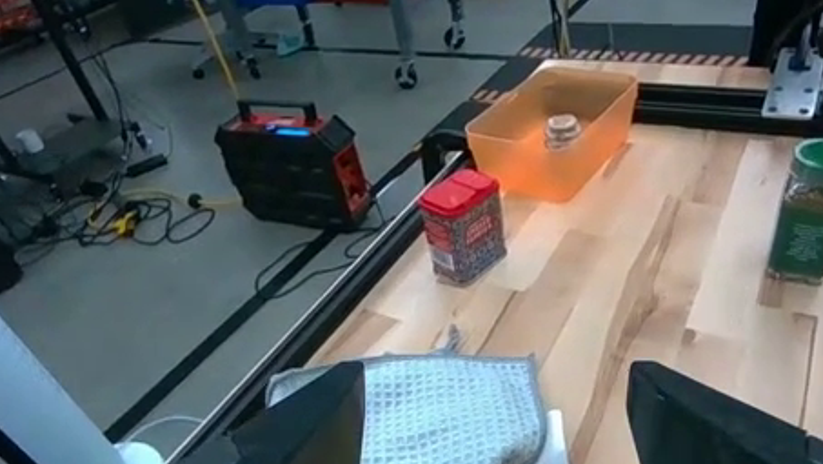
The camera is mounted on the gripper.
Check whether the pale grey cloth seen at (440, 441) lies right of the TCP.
No

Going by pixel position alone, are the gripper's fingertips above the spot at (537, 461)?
Yes.

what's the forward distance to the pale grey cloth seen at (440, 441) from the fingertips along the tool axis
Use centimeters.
Roughly 23.0 centimeters ahead of the tips.

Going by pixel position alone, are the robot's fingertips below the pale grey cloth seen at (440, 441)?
No.

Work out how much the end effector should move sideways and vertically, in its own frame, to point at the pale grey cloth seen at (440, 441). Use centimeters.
Shift 1.4 centimeters to the left and 17.3 centimeters down.

